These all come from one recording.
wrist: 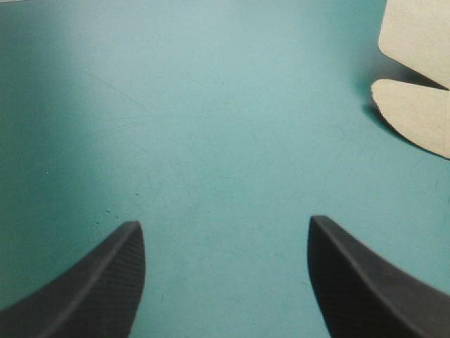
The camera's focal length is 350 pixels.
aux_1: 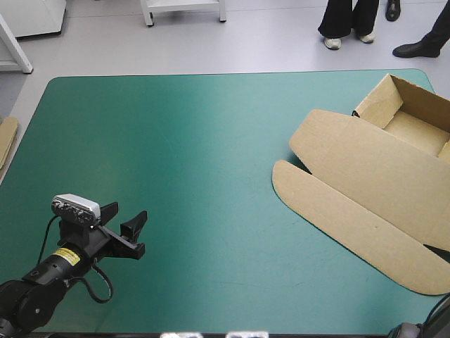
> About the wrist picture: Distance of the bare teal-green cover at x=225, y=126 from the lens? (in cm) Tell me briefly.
Around 38.9 cm.
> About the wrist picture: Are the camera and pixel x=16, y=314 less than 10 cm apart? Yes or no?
yes
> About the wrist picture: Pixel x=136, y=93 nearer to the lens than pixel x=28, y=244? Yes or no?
no
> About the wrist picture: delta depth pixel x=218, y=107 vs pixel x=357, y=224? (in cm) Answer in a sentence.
Pixel x=218, y=107 sits 9.6 cm further back.
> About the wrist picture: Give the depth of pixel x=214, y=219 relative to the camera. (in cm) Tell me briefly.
Close to 30.8 cm.
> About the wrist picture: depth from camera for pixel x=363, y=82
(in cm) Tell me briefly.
Depth: 46.1 cm.
